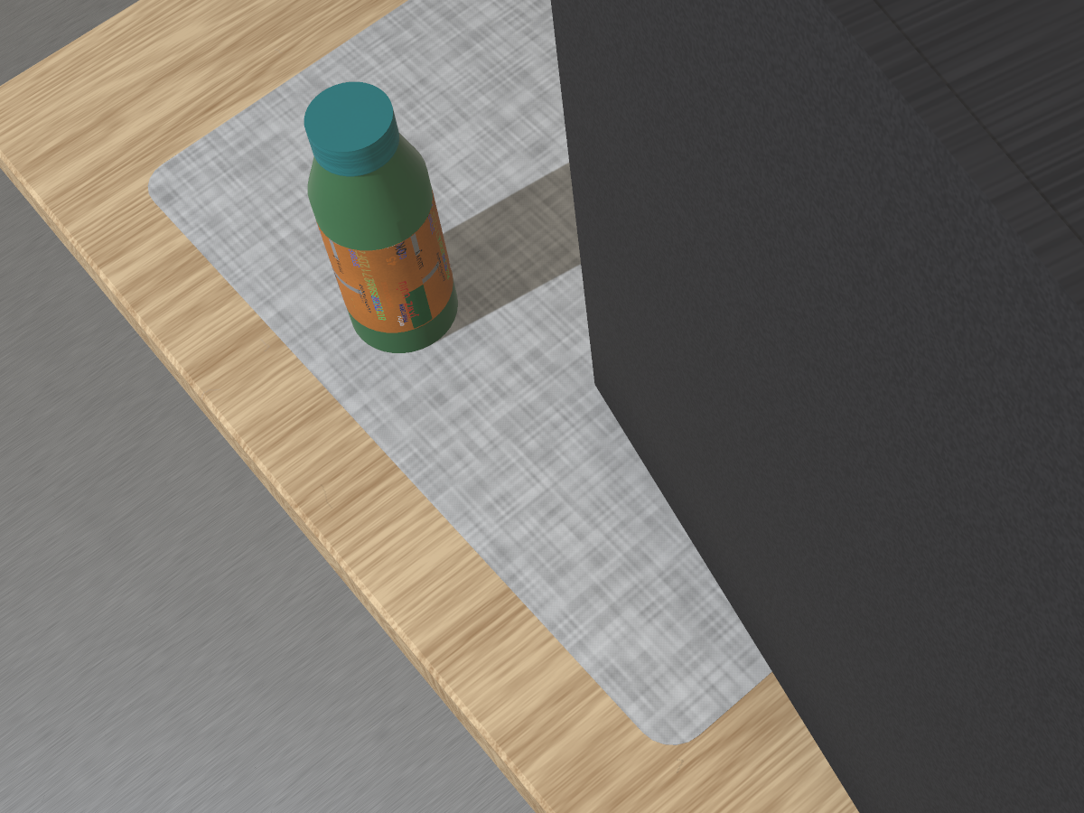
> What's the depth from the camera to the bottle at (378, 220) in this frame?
about 21.8 inches
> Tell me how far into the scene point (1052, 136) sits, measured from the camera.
about 10.2 inches
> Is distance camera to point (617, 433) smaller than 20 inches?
no
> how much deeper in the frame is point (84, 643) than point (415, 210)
about 40.1 inches
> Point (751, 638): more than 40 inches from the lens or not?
no
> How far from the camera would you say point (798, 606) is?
about 18.7 inches
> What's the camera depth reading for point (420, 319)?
about 23.9 inches
